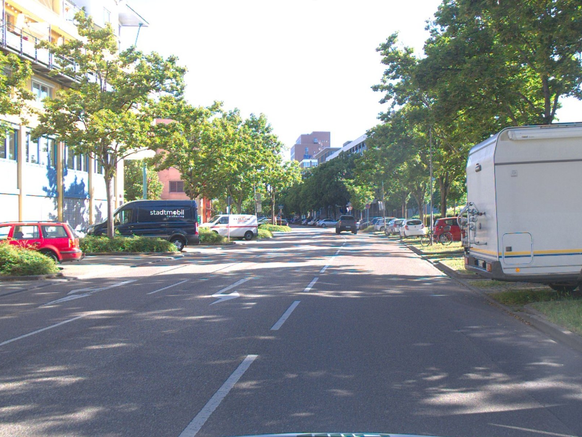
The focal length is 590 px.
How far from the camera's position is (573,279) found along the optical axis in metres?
9.79

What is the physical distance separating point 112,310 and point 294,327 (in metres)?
4.02

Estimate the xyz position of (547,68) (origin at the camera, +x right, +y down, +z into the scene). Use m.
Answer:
(4.60, -2.56, 10.34)

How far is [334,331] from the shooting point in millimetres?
7954

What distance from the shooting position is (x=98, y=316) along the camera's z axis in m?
10.0

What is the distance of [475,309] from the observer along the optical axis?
33.2ft

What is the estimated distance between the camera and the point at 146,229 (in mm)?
28681

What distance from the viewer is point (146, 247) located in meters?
27.2

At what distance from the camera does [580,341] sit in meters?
7.07

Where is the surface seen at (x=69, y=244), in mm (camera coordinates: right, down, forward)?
(-6929, 760, 18662)

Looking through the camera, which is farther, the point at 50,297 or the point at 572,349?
the point at 50,297

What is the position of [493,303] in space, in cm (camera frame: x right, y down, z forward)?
(378, 151, 1087)

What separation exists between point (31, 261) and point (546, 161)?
1364 centimetres

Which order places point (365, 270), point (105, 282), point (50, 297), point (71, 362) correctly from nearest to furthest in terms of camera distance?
point (71, 362) → point (50, 297) → point (105, 282) → point (365, 270)

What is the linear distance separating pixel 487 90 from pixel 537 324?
7.11m

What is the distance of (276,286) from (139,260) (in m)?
11.6

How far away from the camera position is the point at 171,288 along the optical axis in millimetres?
14176

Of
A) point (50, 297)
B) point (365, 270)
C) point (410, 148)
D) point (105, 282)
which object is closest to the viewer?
point (50, 297)

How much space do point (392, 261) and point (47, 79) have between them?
23.0 metres

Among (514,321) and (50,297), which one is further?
(50,297)

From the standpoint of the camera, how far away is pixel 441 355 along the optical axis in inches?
263

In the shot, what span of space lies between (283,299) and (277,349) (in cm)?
436

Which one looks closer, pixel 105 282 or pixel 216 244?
pixel 105 282
